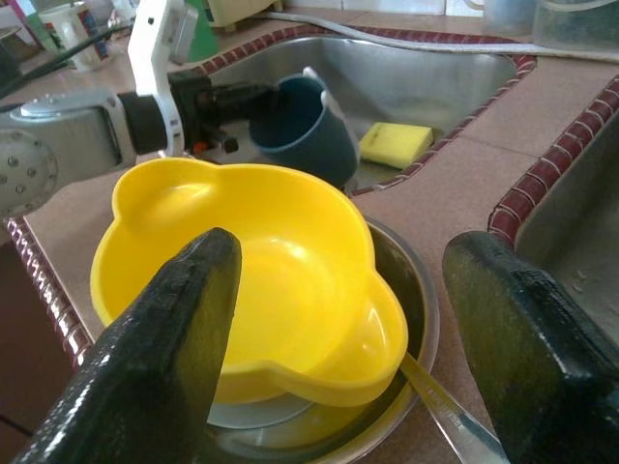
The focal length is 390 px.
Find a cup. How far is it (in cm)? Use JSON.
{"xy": [306, 135], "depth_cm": 31.3}
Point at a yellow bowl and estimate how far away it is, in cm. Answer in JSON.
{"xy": [319, 333], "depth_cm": 17.0}
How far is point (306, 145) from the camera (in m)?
0.317
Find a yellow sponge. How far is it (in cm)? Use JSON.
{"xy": [390, 144], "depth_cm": 55.7}
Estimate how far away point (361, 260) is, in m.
0.157
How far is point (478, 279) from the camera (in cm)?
8.2
